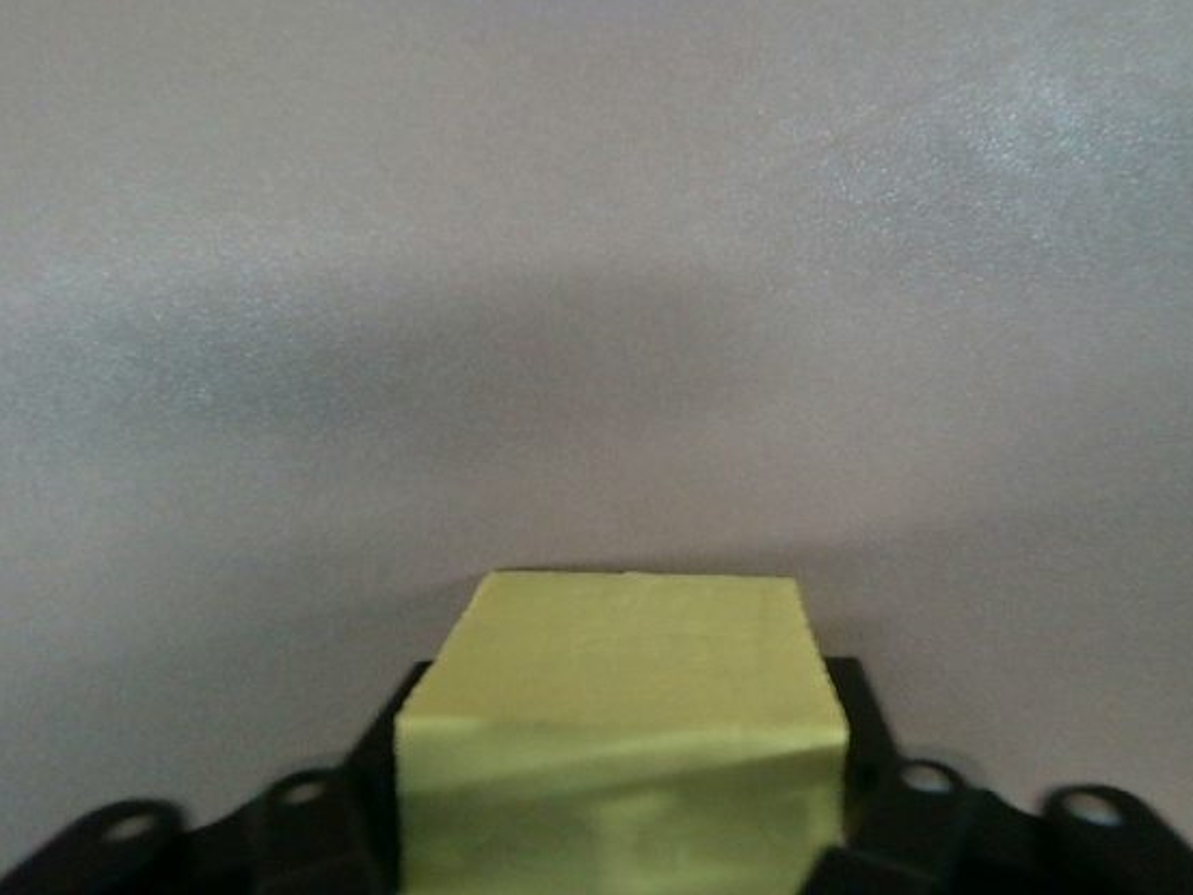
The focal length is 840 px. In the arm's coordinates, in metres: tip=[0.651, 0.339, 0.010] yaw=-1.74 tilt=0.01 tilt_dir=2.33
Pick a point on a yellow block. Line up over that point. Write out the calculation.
Yellow block: at (614, 733)
Going straight down, the gripper lands at: (639, 684)
Error right in the image ≈ 0.000 m
Error up in the image ≈ 0.016 m (measured parallel to the ground, though from here the point appears below the landing spot)
Image right, in the arm's axes = (cos(yaw), sin(yaw)) = (cos(-1.74), sin(-1.74)) = (-0.168, -0.986)
Image up, in the arm's axes = (-sin(yaw), cos(yaw)) = (0.986, -0.168)
Move = error right × image right + error up × image up = 0.000 × (-0.168, -0.986) + 0.016 × (0.986, -0.168) = (0.016, -0.003) m
Target = tip + move = (0.651, 0.339) + (0.016, -0.003) = (0.667, 0.336) m
Distance to move = √(0.016² + (-0.003)²) = 0.016 m
Already lined up (within 0.02 m)? 0.016 < 0.02, so yes
